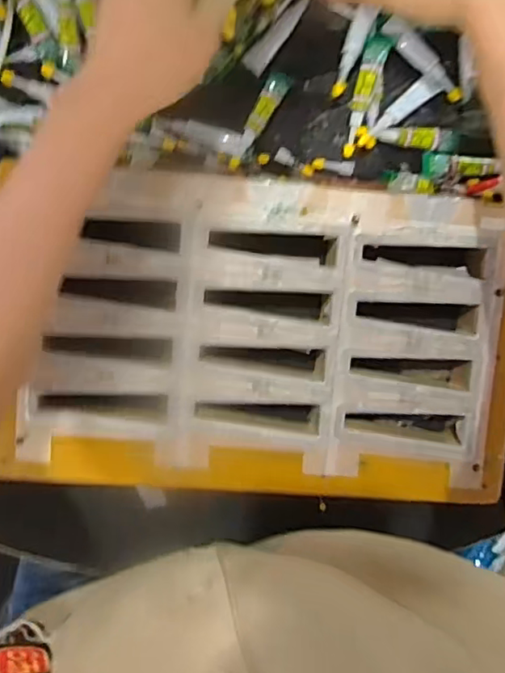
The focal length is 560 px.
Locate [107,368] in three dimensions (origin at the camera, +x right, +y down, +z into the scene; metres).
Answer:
(-0.103, 0.022, 0.395)

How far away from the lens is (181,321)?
1.303ft

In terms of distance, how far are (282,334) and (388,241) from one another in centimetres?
10.1

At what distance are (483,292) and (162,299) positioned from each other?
0.767ft

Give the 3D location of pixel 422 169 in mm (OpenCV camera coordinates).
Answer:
(131, -129, 434)

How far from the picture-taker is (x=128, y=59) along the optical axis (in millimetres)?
276

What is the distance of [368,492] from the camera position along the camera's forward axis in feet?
1.416

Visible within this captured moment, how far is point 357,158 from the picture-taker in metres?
0.427

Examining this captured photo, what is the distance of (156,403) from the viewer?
406mm

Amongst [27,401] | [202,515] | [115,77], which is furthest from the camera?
[202,515]

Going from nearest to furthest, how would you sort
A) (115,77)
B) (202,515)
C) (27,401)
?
(115,77)
(27,401)
(202,515)

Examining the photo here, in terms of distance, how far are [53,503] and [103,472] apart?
0.223ft

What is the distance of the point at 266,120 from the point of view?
408 mm

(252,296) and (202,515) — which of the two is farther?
(202,515)

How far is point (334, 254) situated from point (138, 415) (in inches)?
7.17

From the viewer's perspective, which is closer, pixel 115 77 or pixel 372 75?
pixel 115 77

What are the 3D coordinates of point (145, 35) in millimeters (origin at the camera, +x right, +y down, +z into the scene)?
(-55, -153, 277)

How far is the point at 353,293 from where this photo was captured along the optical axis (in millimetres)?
407

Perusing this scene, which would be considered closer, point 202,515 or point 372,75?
point 372,75

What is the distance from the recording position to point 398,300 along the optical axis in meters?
0.417

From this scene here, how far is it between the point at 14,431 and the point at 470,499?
34.1 centimetres

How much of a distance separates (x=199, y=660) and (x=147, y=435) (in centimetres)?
18.7

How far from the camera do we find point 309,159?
422 mm
